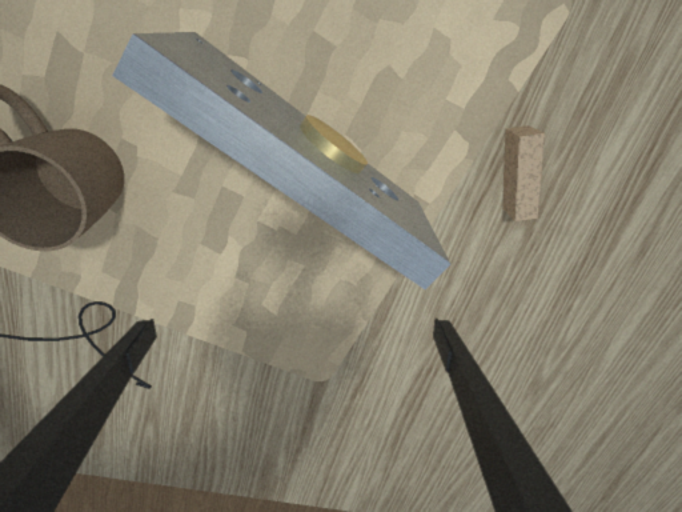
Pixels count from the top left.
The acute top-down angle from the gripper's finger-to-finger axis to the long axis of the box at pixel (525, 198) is 82 deg.
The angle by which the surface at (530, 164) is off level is 0 deg.
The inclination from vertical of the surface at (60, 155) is 0 deg.
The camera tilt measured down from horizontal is 62 deg.
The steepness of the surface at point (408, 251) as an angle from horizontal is 0 deg.
